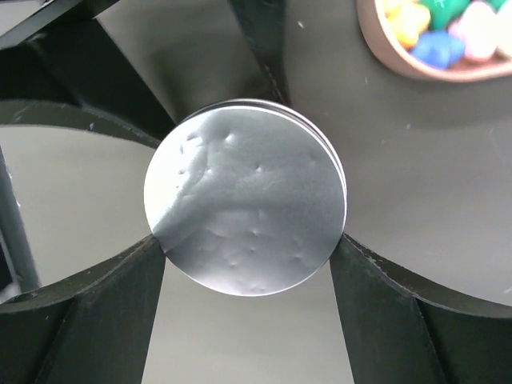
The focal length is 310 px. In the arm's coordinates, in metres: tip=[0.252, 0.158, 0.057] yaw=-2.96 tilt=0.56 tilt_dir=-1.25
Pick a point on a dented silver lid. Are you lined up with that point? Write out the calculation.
Dented silver lid: pixel (246, 190)
Where the gripper would land: (248, 237)
Offset right in the image ≈ 0.000 m
Offset up in the image ≈ 0.029 m
Image right, in the arm's axes = (cos(yaw), sin(yaw)) = (cos(-2.96), sin(-2.96)) = (-0.984, -0.181)
Image up, in the arm's axes = (-sin(yaw), cos(yaw)) = (0.181, -0.984)
Move = offset right × image right + offset up × image up = 0.000 × (-0.984, -0.181) + 0.029 × (0.181, -0.984) = (0.005, -0.029) m
Goal = tip + move = (0.252, 0.158) + (0.005, -0.029) = (0.257, 0.129) m
Length of the move = √(0.005² + (-0.029)²) = 0.029 m
Lined up (within 0.02 m)? 0.029 ≥ 0.02, so no
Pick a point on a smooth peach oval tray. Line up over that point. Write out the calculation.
Smooth peach oval tray: pixel (382, 43)
Where the gripper would land: (248, 237)
Offset right in the image ≈ 0.056 m
Offset up in the image ≈ 0.086 m
Image right, in the arm's axes = (cos(yaw), sin(yaw)) = (cos(-2.96), sin(-2.96)) = (-0.984, -0.181)
Image up, in the arm's axes = (-sin(yaw), cos(yaw)) = (0.181, -0.984)
Move = offset right × image right + offset up × image up = 0.056 × (-0.984, -0.181) + 0.086 × (0.181, -0.984) = (-0.040, -0.095) m
Goal = tip + move = (0.252, 0.158) + (-0.040, -0.095) = (0.212, 0.063) m
Length of the move = √((-0.040)² + (-0.095)²) = 0.103 m
Lined up before the move (within 0.02 m)? 0.103 ≥ 0.02, so no
